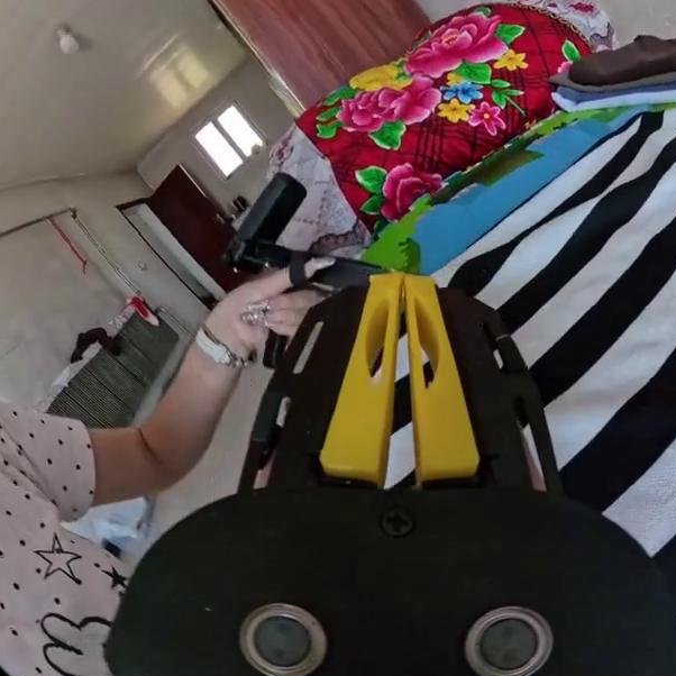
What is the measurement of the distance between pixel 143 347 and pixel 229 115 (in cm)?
419.0

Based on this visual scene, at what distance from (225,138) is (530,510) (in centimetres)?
639.1

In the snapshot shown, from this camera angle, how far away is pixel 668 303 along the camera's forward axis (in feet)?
0.49

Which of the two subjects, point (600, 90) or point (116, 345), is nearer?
point (600, 90)

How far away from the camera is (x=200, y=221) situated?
199.82 inches

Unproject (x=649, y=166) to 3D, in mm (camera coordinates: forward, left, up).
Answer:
(217, -372, 194)

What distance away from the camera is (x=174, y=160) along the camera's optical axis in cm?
498.8

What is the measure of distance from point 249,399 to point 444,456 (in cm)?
259.8

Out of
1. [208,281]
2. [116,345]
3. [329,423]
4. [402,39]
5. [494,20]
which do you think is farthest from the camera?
[208,281]

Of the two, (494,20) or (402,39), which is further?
(402,39)

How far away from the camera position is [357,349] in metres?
0.09

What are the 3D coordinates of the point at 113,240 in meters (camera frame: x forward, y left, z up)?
(3.962, 3.361, 1.236)

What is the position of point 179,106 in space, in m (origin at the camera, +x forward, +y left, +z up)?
(4.267, 2.999, 3.796)

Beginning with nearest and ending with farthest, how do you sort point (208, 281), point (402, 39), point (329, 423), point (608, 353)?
point (329, 423) < point (608, 353) < point (402, 39) < point (208, 281)

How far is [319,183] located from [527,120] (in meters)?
0.52

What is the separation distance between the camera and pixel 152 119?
4048 millimetres

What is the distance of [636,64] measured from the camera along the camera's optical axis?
0.27 metres

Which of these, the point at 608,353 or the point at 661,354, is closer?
the point at 661,354

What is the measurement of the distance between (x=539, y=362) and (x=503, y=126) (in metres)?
0.62

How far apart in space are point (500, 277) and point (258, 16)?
178.1 cm

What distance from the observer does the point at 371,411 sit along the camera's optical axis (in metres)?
0.07

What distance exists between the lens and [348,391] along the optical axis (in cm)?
7.9

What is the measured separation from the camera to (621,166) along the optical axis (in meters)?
0.26
